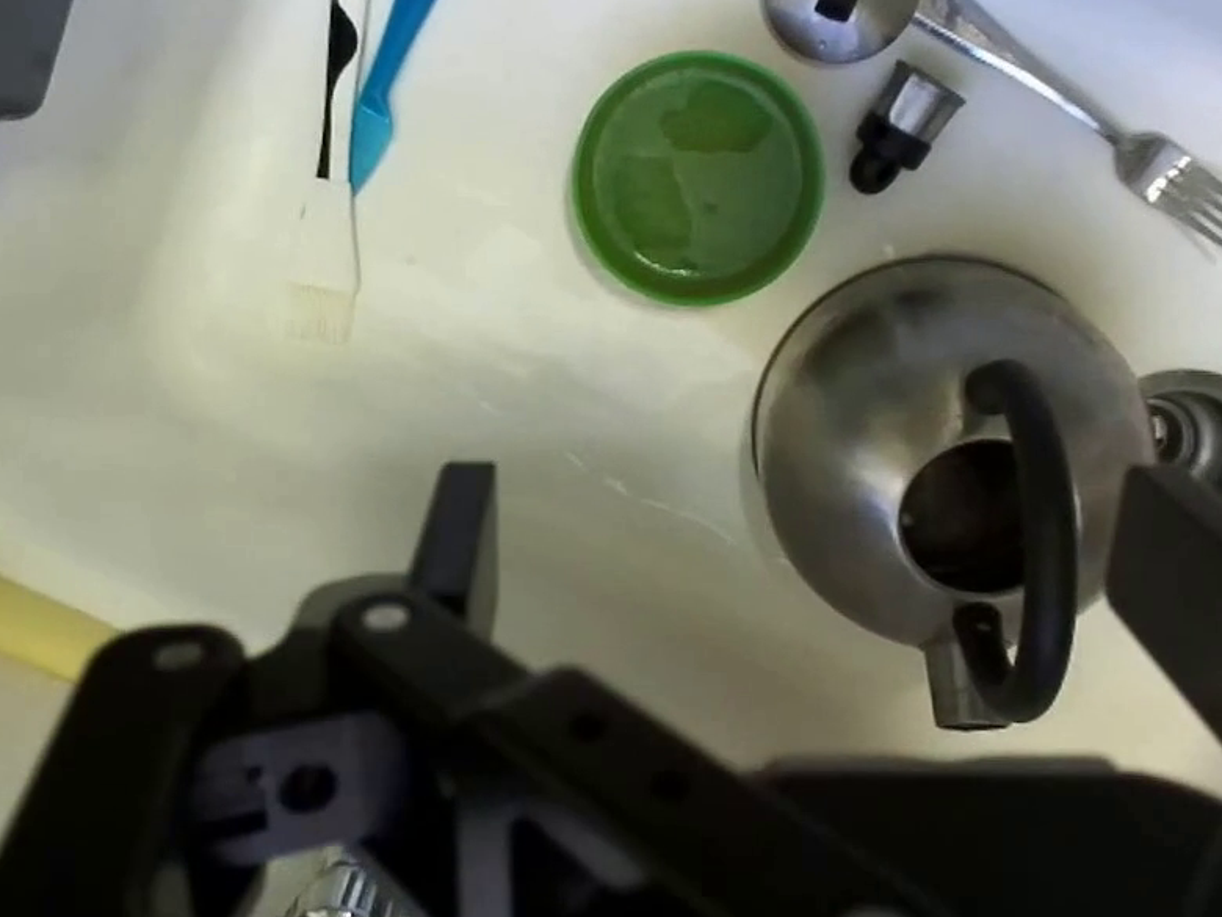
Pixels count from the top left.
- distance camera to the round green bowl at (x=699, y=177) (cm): 59.3
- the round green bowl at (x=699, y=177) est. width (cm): 12.7
